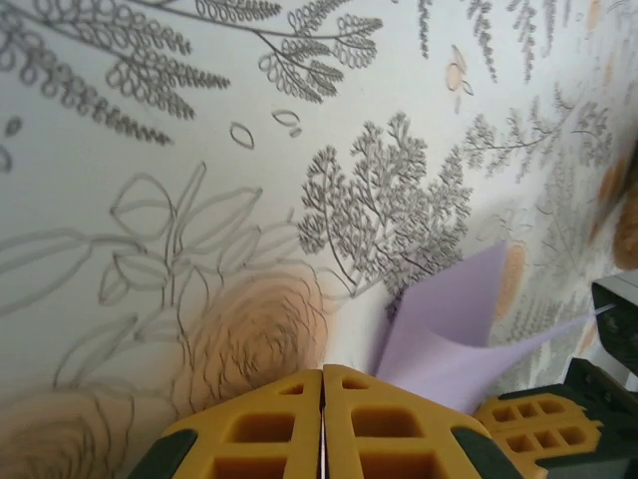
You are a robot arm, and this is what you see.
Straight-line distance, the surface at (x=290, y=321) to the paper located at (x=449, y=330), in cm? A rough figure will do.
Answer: Around 9 cm
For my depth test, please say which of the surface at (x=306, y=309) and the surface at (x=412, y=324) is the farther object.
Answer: The surface at (x=412, y=324)
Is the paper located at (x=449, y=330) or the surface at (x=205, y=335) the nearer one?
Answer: The surface at (x=205, y=335)
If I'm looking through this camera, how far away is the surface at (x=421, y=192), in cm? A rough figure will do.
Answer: Around 11 cm
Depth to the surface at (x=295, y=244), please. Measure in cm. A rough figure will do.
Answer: Around 8 cm
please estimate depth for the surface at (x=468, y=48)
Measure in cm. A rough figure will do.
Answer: Around 11 cm
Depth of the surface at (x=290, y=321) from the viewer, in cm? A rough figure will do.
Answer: Around 9 cm
